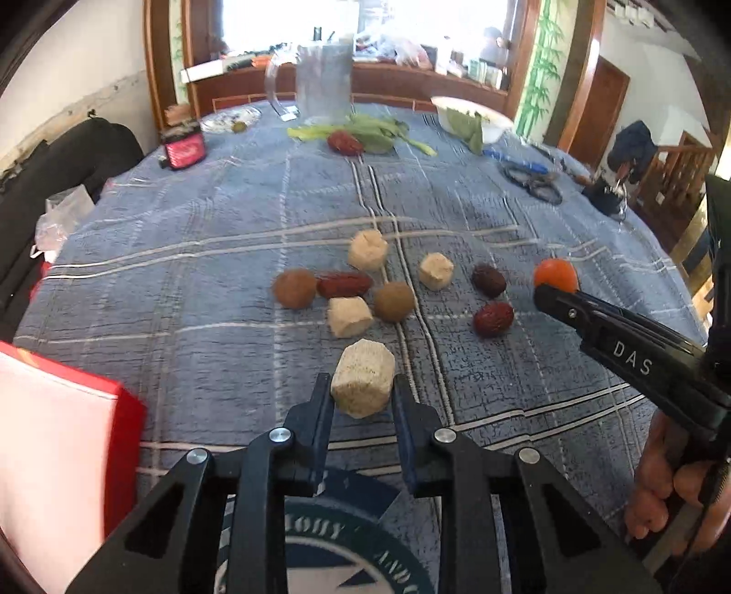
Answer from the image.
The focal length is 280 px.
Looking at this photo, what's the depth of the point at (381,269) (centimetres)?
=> 18.8 cm.
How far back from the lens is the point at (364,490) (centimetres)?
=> 10.7 cm.
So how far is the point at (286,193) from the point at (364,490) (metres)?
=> 0.237 m.
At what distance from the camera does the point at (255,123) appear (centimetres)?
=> 38.1 cm.
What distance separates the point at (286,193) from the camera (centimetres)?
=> 23.6 cm.
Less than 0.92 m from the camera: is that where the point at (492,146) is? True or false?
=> True.
